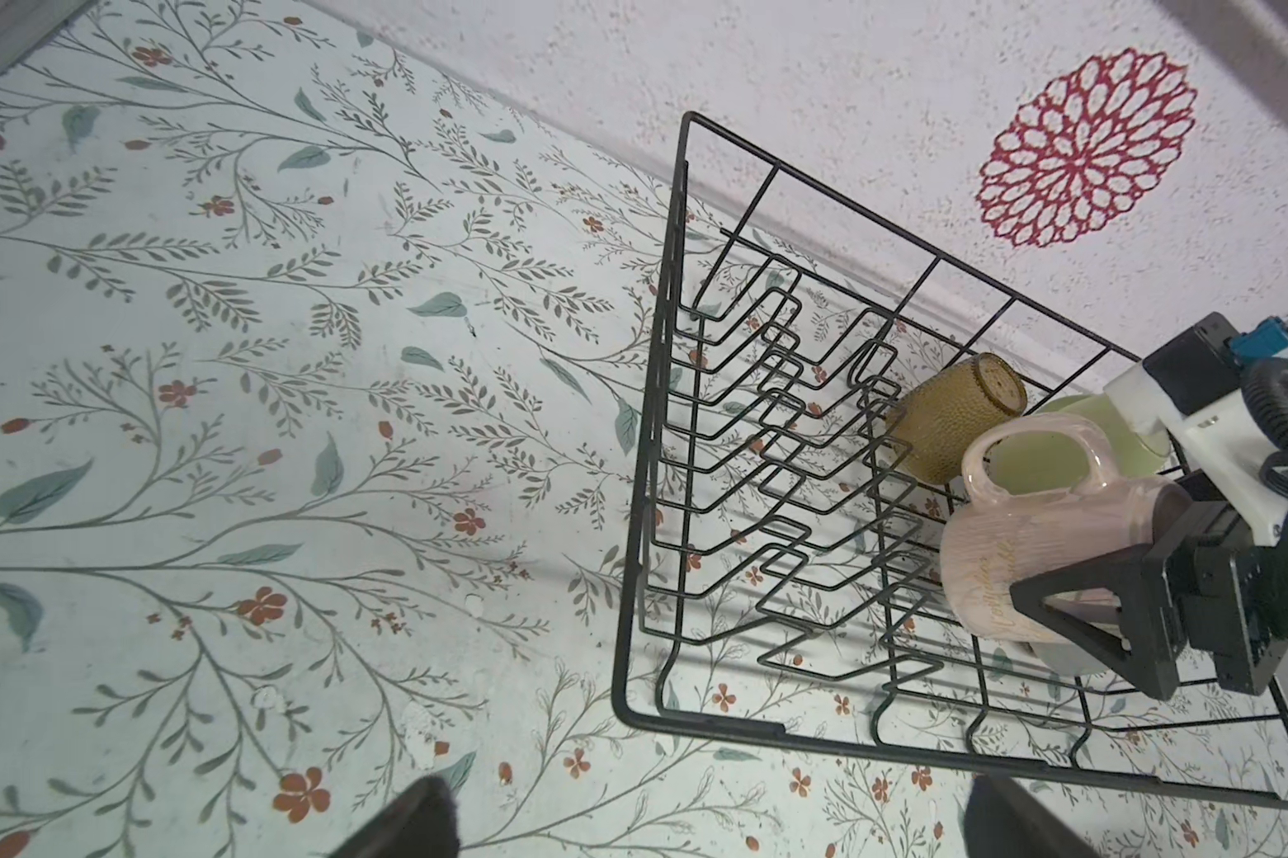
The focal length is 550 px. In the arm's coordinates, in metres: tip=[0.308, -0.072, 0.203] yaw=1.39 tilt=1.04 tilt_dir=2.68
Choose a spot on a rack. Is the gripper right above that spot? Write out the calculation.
Rack: pixel (790, 634)
Where the gripper would land: (522, 820)
Offset right in the image ~ 0.150 m
Offset up in the image ~ 0.098 m
Image right, in the arm's axes = (cos(yaw), sin(yaw)) = (cos(1.39), sin(1.39)) = (0.180, 0.984)
Image up, in the arm's axes = (-sin(yaw), cos(yaw)) = (-0.984, 0.180)
Move = offset right * image right + offset up * image up = 0.150 * (0.180, 0.984) + 0.098 * (-0.984, 0.180) = (-0.069, 0.165) m
New position = tip + move = (0.308, -0.072) + (-0.069, 0.165) = (0.239, 0.093) m
Length of the move = sqrt((-0.069)**2 + 0.165**2) = 0.179 m
Lined up (within 0.02 m)? 0.179 >= 0.02, so no
